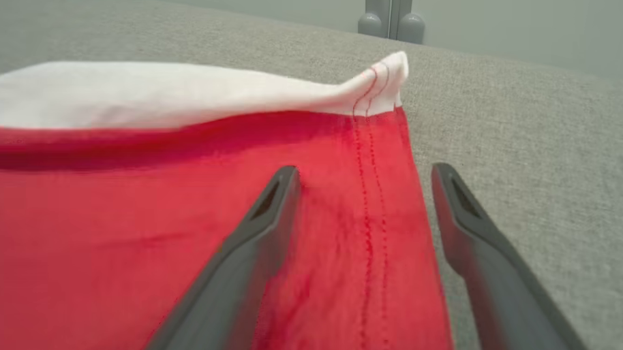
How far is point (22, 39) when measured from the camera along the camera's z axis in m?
0.231

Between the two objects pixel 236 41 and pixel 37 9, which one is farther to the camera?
pixel 37 9

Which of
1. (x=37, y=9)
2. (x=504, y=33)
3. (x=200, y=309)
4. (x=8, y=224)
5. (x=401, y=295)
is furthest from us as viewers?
(x=504, y=33)

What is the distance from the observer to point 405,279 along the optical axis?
95mm

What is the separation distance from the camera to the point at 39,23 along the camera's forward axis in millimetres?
251

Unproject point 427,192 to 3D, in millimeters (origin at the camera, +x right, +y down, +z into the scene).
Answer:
(42, 6, 120)

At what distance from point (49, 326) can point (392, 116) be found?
131mm

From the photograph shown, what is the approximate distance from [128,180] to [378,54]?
14.9 centimetres

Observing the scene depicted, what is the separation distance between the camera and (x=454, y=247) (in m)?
0.082

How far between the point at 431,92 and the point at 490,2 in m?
0.373

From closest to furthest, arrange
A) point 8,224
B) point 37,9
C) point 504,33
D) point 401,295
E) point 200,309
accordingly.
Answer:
point 200,309
point 401,295
point 8,224
point 37,9
point 504,33

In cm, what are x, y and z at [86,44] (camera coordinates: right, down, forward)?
(-14.1, -8.2, 22.0)

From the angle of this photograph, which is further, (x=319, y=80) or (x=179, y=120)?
(x=319, y=80)

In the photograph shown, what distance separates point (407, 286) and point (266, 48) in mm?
168

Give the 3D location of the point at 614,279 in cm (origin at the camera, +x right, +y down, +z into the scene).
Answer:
(9.5, 3.4, 9.6)

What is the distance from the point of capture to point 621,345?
0.085 metres

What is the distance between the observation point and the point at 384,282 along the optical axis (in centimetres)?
9.5

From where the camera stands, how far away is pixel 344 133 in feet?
0.447

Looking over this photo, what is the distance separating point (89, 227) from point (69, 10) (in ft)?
0.779

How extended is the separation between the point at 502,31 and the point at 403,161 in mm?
449

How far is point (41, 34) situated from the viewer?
237 millimetres

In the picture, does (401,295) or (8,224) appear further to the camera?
(8,224)

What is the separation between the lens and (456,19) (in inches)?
18.21
